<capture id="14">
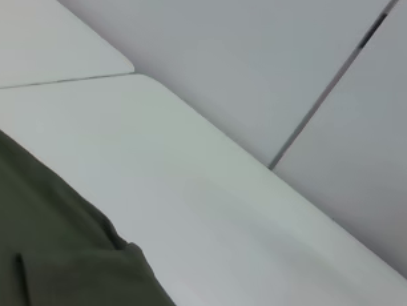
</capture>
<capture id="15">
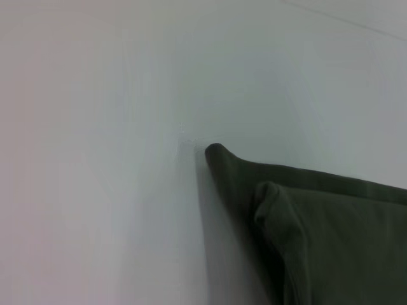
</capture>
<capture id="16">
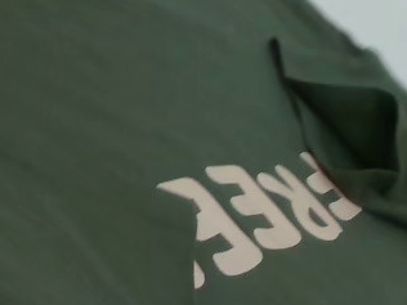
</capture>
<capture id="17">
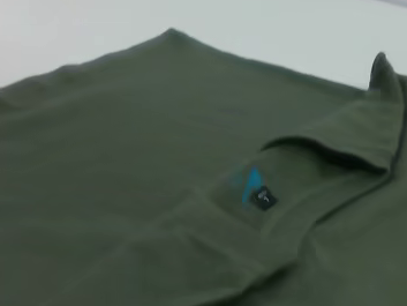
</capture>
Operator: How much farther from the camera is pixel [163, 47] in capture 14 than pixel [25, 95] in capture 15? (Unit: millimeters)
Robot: 675 millimeters.
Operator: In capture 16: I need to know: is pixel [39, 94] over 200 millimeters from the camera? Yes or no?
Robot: Yes.
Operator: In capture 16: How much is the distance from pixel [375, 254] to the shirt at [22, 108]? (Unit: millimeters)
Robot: 199 millimeters.
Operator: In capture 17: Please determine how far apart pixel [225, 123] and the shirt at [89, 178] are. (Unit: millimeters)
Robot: 135 millimeters.
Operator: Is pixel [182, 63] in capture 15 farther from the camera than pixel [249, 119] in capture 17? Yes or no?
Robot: No.
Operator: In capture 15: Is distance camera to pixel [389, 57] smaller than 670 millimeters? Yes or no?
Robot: Yes.
